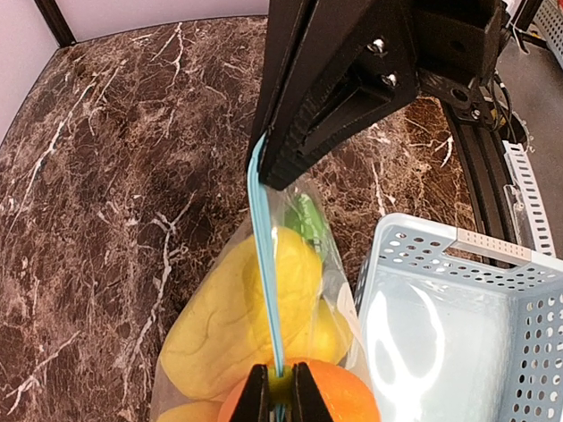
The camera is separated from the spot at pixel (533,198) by thirty-one centimetres.
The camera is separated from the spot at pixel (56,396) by twenty-two centimetres.
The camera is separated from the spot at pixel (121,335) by twenty-five centimetres.
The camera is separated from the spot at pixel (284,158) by eleven centimetres.
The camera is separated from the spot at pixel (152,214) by thirty-one centimetres.
